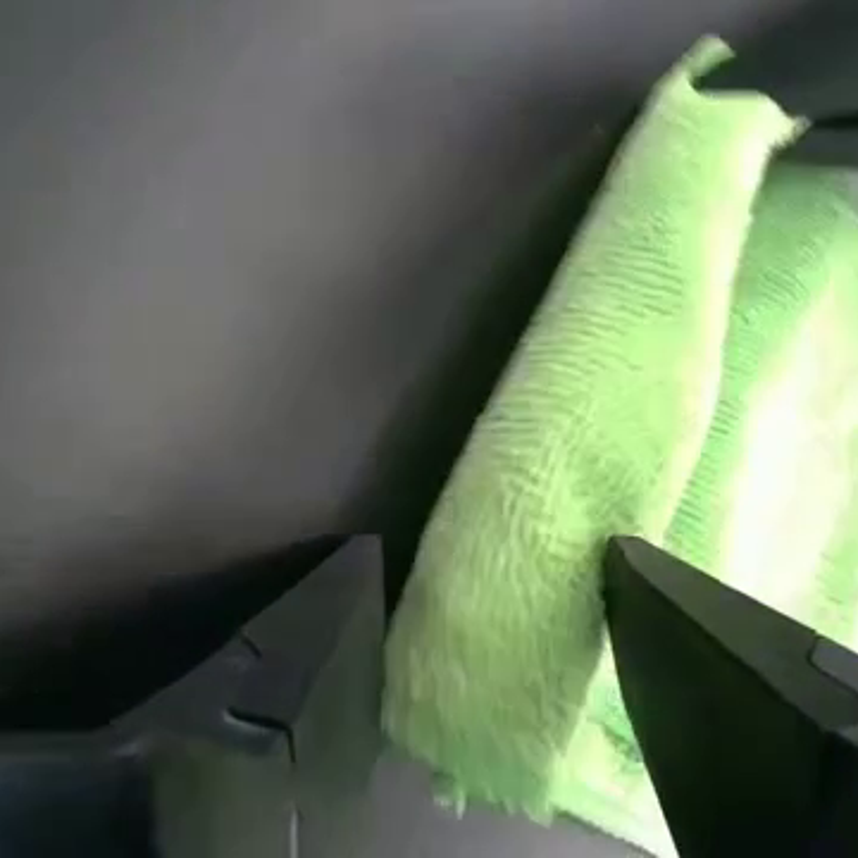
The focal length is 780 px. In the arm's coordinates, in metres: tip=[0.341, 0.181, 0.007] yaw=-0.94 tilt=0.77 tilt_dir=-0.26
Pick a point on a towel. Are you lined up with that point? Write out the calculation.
Towel: pixel (630, 425)
Going straight down, the gripper lands at: (489, 564)
Gap right in the image ≈ 0.018 m
Gap up in the image ≈ 0.020 m
Image right, in the arm's axes = (cos(yaw), sin(yaw)) = (cos(-0.94), sin(-0.94)) = (0.590, -0.808)
Image up, in the arm's axes = (-sin(yaw), cos(yaw)) = (0.808, 0.590)
Move = gap right · image right + gap up · image up = 0.018 · (0.590, -0.808) + 0.020 · (0.808, 0.590) = (0.027, -0.003) m
Goal = tip + move = (0.341, 0.181) + (0.027, -0.003) = (0.368, 0.178) m
Distance to move = √(0.027² + (-0.003)²) = 0.027 m
Lined up (within 0.02 m)? 0.027 ≥ 0.02, so no
